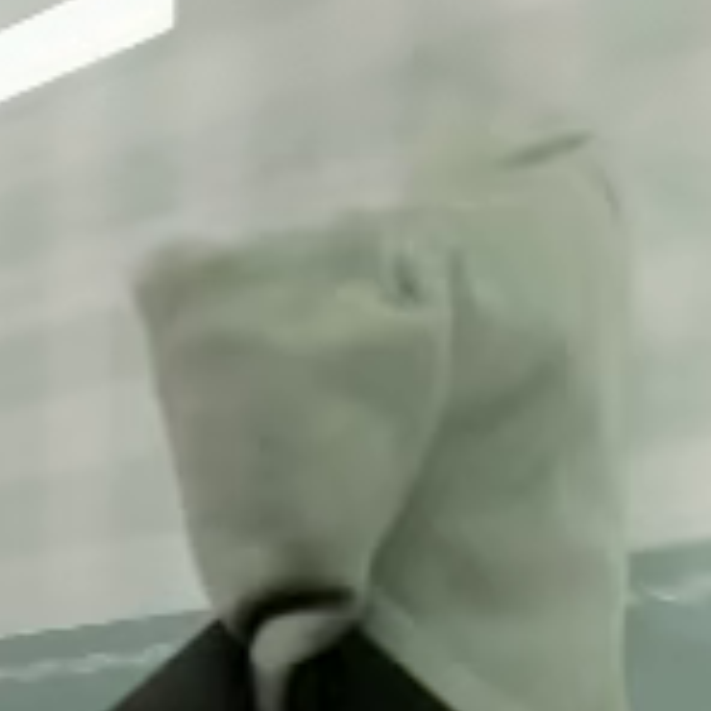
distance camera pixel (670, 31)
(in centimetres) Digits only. 44.8
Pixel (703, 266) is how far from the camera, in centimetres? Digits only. 42.7
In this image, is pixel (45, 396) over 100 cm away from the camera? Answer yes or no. no
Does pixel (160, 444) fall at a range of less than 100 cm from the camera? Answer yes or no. yes
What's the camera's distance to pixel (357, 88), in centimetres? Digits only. 50.2
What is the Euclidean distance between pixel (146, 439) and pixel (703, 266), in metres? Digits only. 0.258
